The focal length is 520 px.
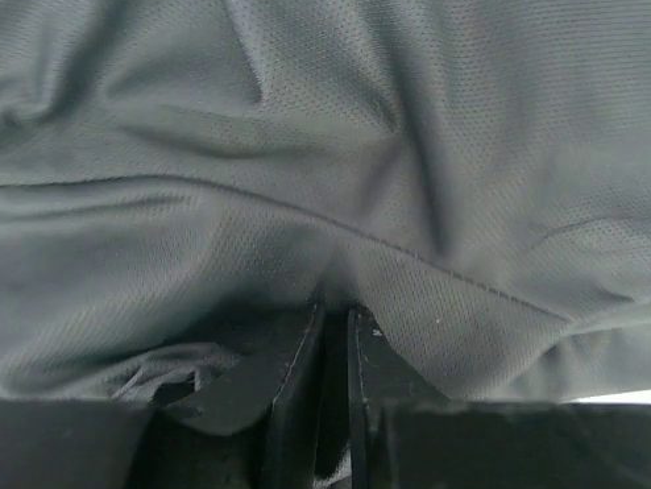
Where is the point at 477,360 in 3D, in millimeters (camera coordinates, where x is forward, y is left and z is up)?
(152, -46, -35)

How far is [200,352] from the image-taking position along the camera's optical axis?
0.133m

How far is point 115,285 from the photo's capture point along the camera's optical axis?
0.130 metres

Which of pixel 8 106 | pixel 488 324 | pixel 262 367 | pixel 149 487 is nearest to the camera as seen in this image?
pixel 149 487

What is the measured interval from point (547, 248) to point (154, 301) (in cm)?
10.9

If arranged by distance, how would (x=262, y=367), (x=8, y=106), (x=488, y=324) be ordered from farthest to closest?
1. (x=488, y=324)
2. (x=8, y=106)
3. (x=262, y=367)

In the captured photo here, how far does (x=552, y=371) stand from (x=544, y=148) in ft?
0.265

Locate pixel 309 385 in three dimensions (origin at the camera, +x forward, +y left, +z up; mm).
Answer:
(111, 3, -31)

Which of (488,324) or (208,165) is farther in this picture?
(488,324)

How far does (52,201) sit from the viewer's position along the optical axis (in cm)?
12.9

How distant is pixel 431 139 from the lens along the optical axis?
131 mm

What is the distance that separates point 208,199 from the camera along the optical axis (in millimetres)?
127

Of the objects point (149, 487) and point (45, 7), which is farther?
point (45, 7)

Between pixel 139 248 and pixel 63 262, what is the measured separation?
0.020 meters

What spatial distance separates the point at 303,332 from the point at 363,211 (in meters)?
0.038

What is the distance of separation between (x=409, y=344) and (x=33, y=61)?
0.388 feet

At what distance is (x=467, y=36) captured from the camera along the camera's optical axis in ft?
0.407

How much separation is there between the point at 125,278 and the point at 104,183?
24 mm

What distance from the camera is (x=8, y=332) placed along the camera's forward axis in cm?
13.2

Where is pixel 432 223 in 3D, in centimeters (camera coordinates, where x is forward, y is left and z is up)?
(14.1, -3.0, 0.6)

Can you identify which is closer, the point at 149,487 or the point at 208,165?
the point at 149,487

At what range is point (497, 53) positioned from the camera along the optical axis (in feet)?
0.414

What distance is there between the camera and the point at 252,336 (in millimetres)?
141
